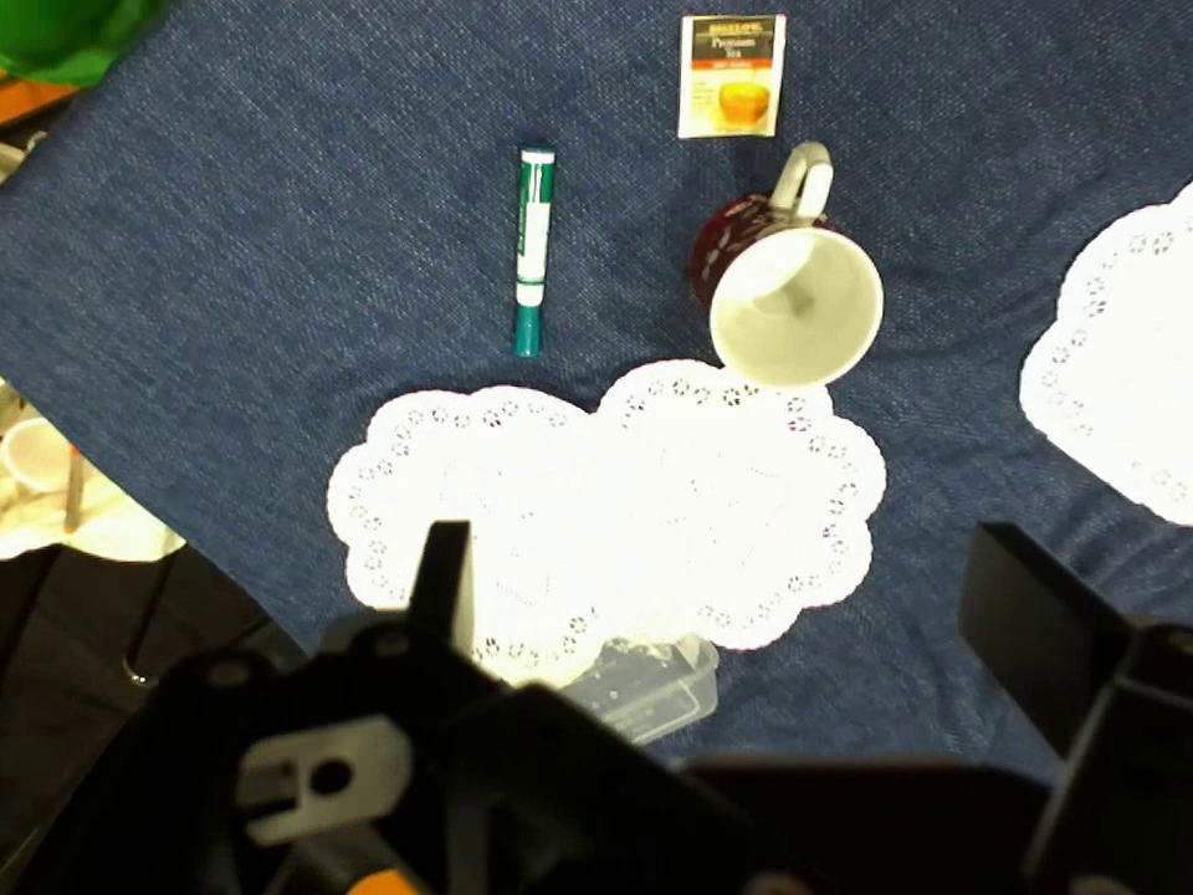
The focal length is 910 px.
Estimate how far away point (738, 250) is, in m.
0.497
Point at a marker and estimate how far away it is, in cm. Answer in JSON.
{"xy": [533, 153], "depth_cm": 53.4}
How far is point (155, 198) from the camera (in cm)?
55.2
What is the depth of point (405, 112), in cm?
53.3
